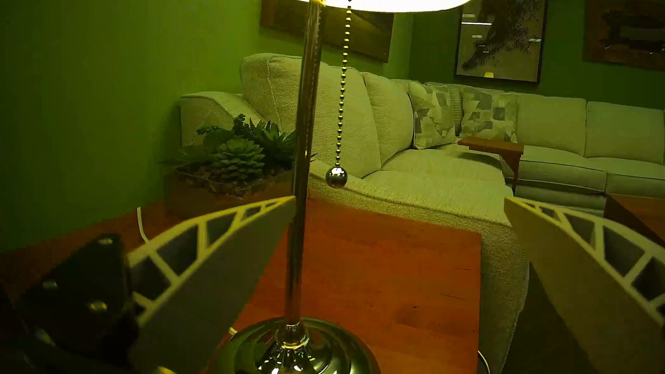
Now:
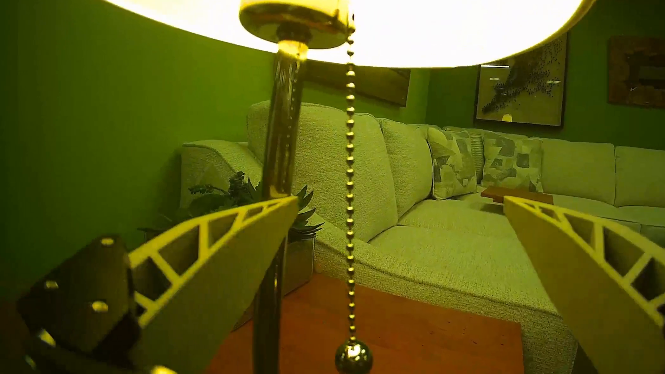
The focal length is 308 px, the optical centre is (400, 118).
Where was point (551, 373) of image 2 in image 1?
[509, 278]
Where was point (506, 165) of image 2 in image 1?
[483, 118]
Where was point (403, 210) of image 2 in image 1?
[385, 157]
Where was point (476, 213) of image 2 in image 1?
[453, 160]
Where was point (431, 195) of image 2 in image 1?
[412, 145]
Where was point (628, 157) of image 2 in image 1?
[599, 112]
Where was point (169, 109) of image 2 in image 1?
[168, 64]
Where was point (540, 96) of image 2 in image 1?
[518, 53]
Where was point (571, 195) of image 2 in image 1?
[543, 146]
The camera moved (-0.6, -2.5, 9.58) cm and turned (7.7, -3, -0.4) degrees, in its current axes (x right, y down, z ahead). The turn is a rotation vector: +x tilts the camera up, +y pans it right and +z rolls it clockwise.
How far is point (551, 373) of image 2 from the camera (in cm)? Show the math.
Match in image 1: (509, 278)
Lens distortion: too large to triangulate
Depth ≈ 43.0 cm
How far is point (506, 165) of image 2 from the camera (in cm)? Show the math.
Match in image 1: (483, 118)
Lens distortion: small
With the camera's turn undone = (483, 118) rotated by (-7.7, 3, 0.4) degrees = (501, 161)
Shift in x = 501 − 506 = -5 px, too small to triangulate
Depth ≈ 220.9 cm
